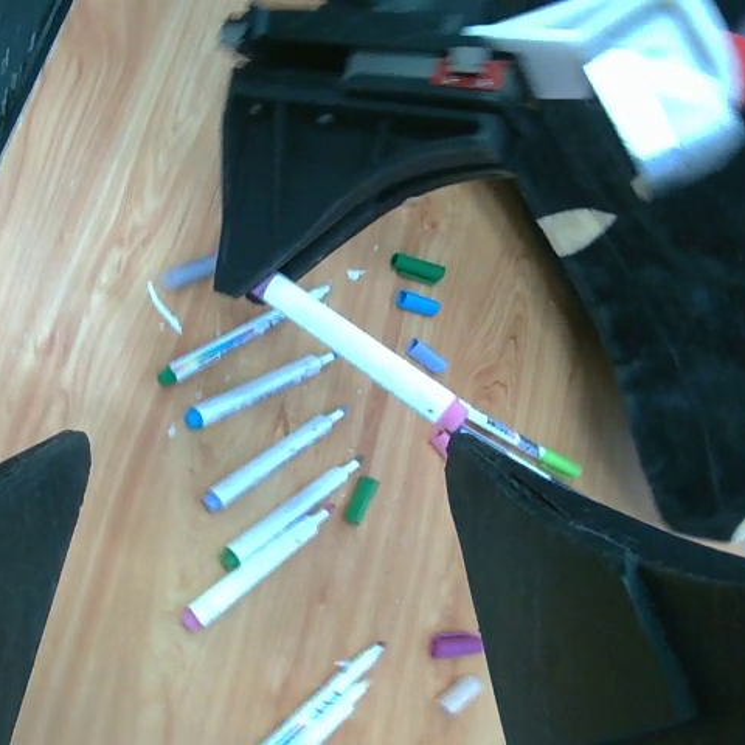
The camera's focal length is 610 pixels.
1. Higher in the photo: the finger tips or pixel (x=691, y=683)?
the finger tips
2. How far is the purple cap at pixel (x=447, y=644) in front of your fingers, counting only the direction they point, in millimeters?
37 mm
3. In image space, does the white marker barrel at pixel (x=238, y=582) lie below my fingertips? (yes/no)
yes
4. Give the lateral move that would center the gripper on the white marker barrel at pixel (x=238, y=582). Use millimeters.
left: 23 mm
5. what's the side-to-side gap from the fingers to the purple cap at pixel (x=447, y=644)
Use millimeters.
right: 111 mm
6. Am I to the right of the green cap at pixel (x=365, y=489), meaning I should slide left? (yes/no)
no
